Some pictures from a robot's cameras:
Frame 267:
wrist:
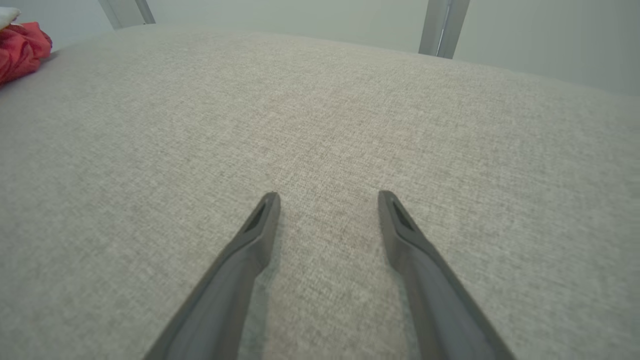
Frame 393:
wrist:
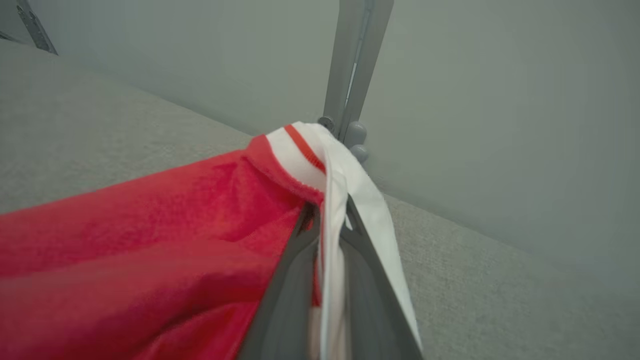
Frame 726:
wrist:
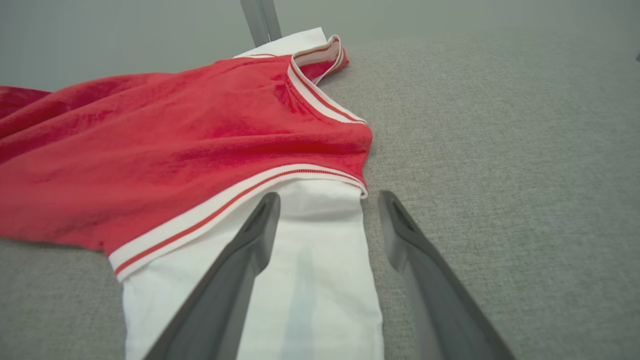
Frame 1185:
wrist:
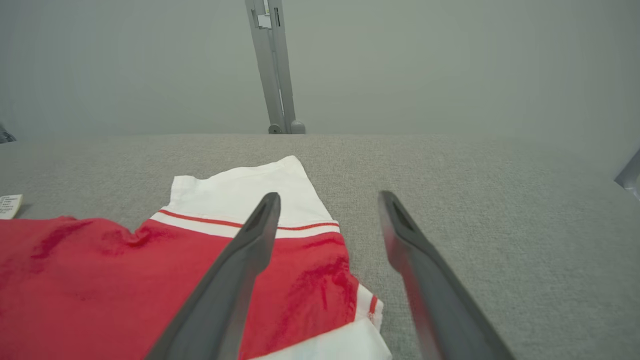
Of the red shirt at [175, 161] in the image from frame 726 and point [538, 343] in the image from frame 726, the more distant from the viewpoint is the red shirt at [175, 161] in the image from frame 726.
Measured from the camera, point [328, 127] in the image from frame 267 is 15 cm away.
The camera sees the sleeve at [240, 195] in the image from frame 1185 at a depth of 25 cm.
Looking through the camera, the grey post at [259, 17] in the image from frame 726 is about 55 cm away.
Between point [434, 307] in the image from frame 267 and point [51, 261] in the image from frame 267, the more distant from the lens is point [51, 261] in the image from frame 267.
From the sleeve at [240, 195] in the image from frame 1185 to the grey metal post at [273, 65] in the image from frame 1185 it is 42 cm.
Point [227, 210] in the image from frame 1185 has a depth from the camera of 23 cm.
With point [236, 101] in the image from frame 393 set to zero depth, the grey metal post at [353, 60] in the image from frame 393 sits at -14 cm.
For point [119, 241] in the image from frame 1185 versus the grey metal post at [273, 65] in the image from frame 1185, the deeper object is the grey metal post at [273, 65] in the image from frame 1185.
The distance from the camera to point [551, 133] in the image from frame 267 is 14 cm.
